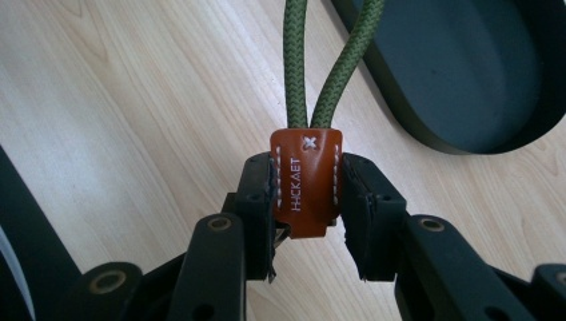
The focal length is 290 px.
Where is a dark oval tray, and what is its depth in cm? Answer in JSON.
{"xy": [466, 56], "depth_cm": 25.2}
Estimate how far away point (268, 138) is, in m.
0.237
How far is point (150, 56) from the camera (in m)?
0.231
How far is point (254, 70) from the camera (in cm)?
23.7
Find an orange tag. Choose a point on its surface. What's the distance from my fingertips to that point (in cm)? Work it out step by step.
Where the fingertips would meet: at (305, 177), depth ≈ 11.2 cm
Orange tag: at (305, 147), depth ≈ 9.3 cm
Ahead = object depth - fingertip depth = 9.3 - 11.2 = -1.9 cm
Right of the fingertips ≈ -0.2 cm
Down from the fingertips ≈ -1.1 cm
Distance = √(ahead² + right² + down²) = √((-1.9)² + (-0.2)² + (-1.1)²) = 2.2 cm
